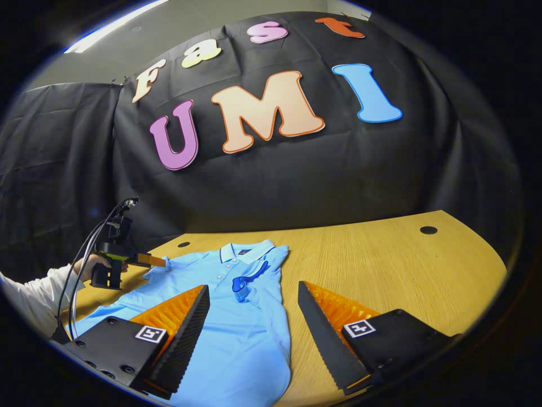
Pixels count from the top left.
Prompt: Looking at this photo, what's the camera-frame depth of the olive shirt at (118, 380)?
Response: No olive shirt in view, so I can't say.

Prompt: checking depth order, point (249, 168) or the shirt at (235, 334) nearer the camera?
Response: the shirt at (235, 334)

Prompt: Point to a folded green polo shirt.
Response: I'd need a view that shows the folded green polo shirt, and this one doesn't.

